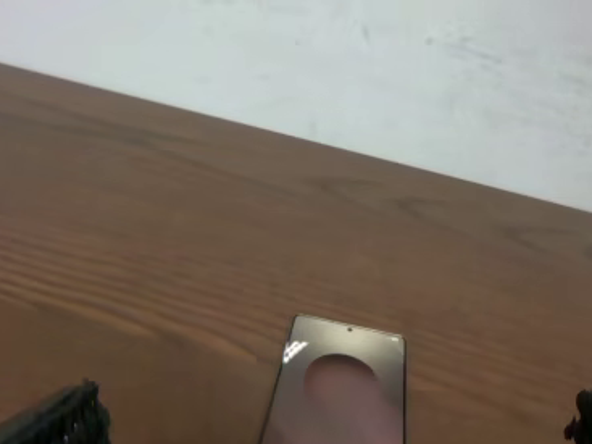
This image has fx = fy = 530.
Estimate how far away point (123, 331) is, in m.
0.312
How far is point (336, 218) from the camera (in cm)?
47.8
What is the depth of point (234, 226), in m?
0.431
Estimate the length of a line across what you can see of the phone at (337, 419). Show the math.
Physical size ≈ 7.6 cm
Edges: (266, 418), (403, 420)
Size in the image = √((403 - 266)² + (420 - 418)²) = 137 px
